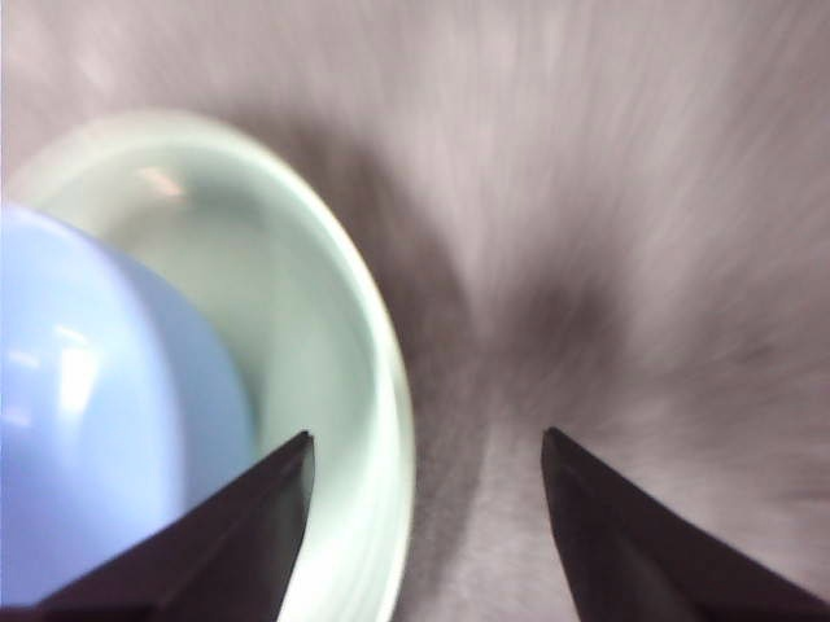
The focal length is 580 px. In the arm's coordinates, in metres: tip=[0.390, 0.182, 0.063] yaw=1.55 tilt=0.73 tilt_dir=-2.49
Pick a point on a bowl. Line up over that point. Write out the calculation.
Bowl: pixel (127, 424)
Spot straight below the gripper: (495, 442)
Gap right in the image ≈ -0.099 m
Gap up in the image ≈ 0.004 m
Image right, in the arm's axes = (cos(yaw), sin(yaw)) = (cos(1.55), sin(1.55)) = (0.021, 1.000)
Image up, in the arm's axes = (-sin(yaw), cos(yaw)) = (-1.000, 0.021)
Move = gap right * image right + gap up * image up = -0.099 * (0.021, 1.000) + 0.004 * (-1.000, 0.021) = (-0.006, -0.099) m
New position = tip + move = (0.390, 0.182) + (-0.006, -0.099) = (0.384, 0.083) m
Length of the move = sqrt((-0.006)^2 + (-0.099)^2) = 0.099 m
Already lined up (within 0.02 m)? 0.099 >= 0.02, so no
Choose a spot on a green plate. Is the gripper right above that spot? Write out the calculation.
Green plate: pixel (179, 191)
Spot straight below the gripper: (495, 442)
Gap right in the image ≈ -0.111 m
Gap up in the image ≈ 0.084 m
Image right, in the arm's axes = (cos(yaw), sin(yaw)) = (cos(1.55), sin(1.55)) = (0.021, 1.000)
Image up, in the arm's axes = (-sin(yaw), cos(yaw)) = (-1.000, 0.021)
Move = gap right * image right + gap up * image up = -0.111 * (0.021, 1.000) + 0.084 * (-1.000, 0.021) = (-0.086, -0.109) m
New position = tip + move = (0.390, 0.182) + (-0.086, -0.109) = (0.304, 0.073) m
Length of the move = sqrt((-0.086)^2 + (-0.109)^2) = 0.139 m
Lined up (within 0.02 m)? 0.139 >= 0.02, so no
